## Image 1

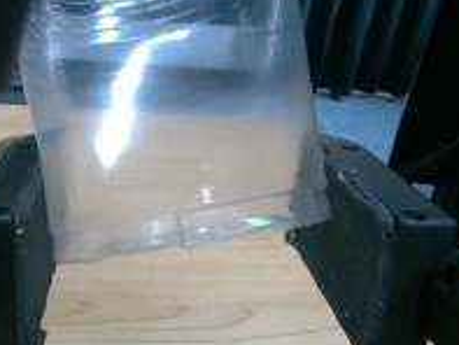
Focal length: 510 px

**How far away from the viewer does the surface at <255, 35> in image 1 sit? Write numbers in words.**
eight centimetres

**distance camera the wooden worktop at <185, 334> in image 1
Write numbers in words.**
twenty-five centimetres

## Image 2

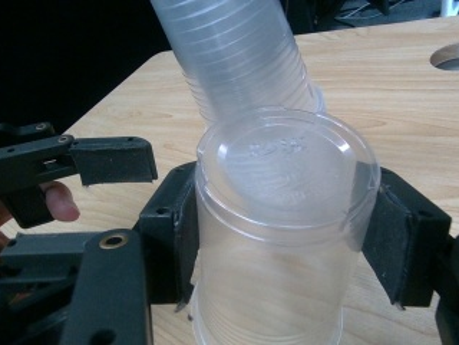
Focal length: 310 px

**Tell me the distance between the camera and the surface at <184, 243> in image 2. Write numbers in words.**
eight centimetres

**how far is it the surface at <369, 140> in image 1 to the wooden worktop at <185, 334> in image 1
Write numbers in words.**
one hundred seventy-nine centimetres

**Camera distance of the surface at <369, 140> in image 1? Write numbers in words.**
one hundred ninety-five centimetres

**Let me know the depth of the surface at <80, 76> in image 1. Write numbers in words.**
eight centimetres

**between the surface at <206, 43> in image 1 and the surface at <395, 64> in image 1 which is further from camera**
the surface at <395, 64> in image 1

